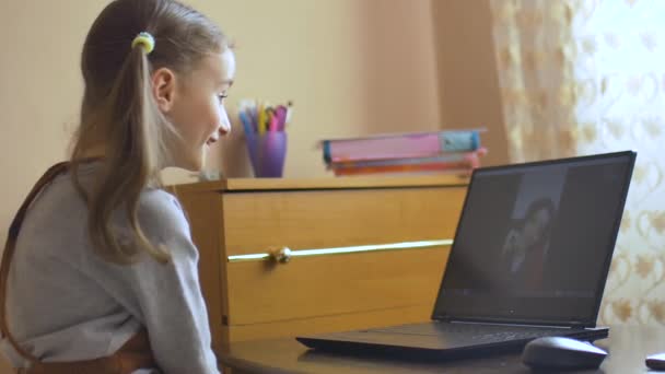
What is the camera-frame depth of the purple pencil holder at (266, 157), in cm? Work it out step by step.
Opposite edges: (266, 132), (266, 177)
True size across the line of sight ≈ 9.9 cm
Size in pixels = 177 − 132 = 45 px
Focal length ≈ 890 px
Distance from the camera = focal length × true size ÷ size in pixels = 890 × 9.9 ÷ 45 = 195.8 cm
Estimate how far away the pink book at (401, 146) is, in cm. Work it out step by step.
Opposite edges: (323, 152), (479, 140)
True size across the line of sight ≈ 33.5 cm
Size in pixels = √((479 − 323)² + (152 − 140)²) = 156 px
Distance from the camera = focal length × true size ÷ size in pixels = 890 × 33.5 ÷ 156 = 191.1 cm
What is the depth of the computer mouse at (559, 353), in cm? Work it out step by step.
Opposite edges: (522, 353), (607, 353)
True size across the line of sight ≈ 8.3 cm
Size in pixels = 607 − 522 = 85 px
Distance from the camera = focal length × true size ÷ size in pixels = 890 × 8.3 ÷ 85 = 86.9 cm
